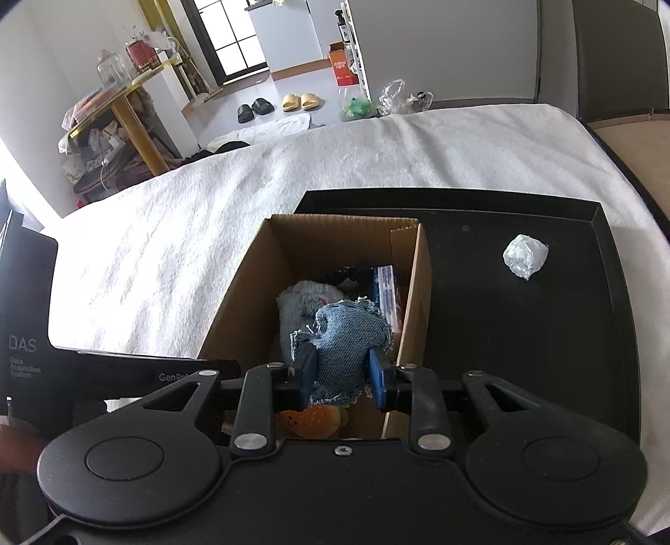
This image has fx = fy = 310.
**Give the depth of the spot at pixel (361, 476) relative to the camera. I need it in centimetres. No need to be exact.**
The camera is 5 centimetres from the spot at pixel (361, 476).

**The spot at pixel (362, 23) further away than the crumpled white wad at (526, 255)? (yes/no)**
Yes.

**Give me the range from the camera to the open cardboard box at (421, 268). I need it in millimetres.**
Somewhere near 230 millimetres.

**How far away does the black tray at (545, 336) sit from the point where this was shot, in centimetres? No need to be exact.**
About 24 centimetres.

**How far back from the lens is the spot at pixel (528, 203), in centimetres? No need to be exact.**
About 32 centimetres.

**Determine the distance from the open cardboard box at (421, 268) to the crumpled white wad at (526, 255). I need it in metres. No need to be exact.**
About 0.13 metres apart.

